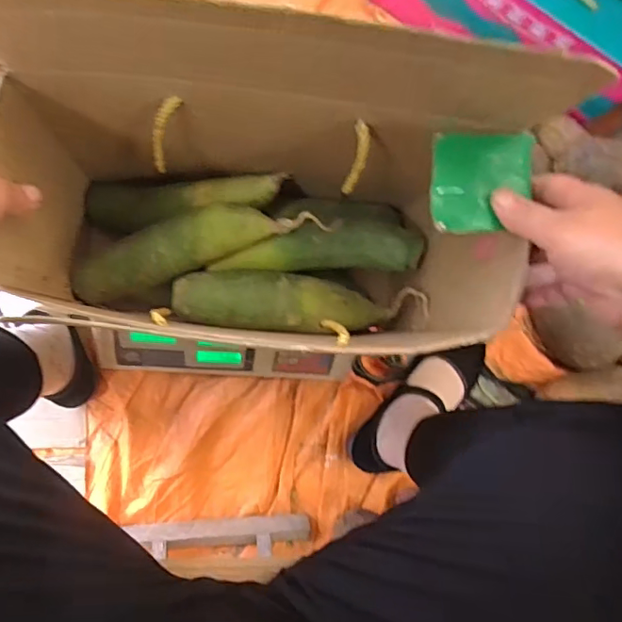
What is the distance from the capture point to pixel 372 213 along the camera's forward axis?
59.0cm

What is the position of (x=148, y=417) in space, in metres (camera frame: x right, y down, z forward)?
(-0.221, 0.146, 0.666)

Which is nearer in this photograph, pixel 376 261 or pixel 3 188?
pixel 3 188

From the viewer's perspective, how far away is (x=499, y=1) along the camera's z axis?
0.677 meters

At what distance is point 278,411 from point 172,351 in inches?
6.60

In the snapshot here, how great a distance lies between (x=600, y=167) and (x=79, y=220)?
24.37 inches

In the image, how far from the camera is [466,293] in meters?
0.448

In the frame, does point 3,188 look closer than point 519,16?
Yes

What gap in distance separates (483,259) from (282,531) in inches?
18.00

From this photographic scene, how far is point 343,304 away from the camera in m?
0.526

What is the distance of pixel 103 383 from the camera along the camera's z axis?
0.669 meters

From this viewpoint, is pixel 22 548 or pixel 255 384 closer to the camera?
pixel 22 548

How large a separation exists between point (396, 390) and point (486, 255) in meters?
0.306

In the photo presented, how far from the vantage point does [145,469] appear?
2.173ft

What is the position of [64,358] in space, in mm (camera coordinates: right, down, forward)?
(-283, 56, 560)

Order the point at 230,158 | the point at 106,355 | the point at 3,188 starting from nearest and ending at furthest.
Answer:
the point at 3,188 → the point at 230,158 → the point at 106,355

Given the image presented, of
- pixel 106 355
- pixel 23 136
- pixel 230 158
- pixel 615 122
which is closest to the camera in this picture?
pixel 23 136

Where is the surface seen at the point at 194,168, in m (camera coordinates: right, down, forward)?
(-0.112, -0.129, 0.492)

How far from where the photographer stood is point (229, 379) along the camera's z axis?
693mm

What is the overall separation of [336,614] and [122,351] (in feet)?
1.340

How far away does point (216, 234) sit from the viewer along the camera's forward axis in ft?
1.578

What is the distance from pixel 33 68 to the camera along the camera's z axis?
0.332 meters

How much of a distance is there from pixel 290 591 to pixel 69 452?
396 mm
